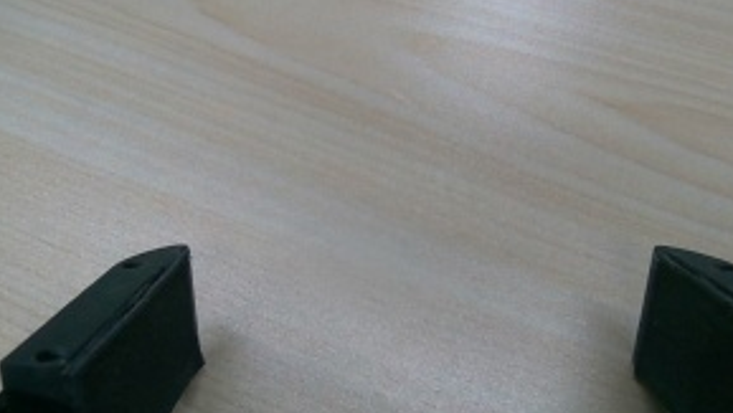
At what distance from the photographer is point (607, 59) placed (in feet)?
0.463

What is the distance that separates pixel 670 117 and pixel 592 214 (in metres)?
0.036

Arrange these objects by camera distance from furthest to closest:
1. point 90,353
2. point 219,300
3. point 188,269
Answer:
point 219,300
point 188,269
point 90,353

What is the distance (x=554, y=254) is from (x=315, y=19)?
8.7 centimetres

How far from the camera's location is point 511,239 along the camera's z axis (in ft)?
0.376

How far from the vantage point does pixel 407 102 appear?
0.134 m

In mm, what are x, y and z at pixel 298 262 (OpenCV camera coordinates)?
(-14, 11, 112)

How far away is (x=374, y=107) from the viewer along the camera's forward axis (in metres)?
0.133

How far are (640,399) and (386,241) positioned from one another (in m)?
0.055

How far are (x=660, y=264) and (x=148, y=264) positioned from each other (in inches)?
2.92

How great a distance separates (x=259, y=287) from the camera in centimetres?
10.9

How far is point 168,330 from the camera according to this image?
7.7cm

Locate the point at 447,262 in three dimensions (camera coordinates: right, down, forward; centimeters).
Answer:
(1.6, 1.1, 11.2)

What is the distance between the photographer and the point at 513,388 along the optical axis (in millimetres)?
98

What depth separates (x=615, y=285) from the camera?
10.9 centimetres

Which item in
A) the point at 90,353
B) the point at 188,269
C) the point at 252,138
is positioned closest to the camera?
the point at 90,353

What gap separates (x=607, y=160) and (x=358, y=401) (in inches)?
3.03

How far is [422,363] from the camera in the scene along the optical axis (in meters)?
0.101

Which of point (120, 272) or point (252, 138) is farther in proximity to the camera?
point (252, 138)

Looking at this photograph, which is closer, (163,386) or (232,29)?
(163,386)

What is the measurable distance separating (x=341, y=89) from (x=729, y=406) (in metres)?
0.101

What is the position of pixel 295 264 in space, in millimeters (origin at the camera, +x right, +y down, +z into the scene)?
(-14, 12, 111)

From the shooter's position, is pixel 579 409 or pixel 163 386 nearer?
pixel 163 386
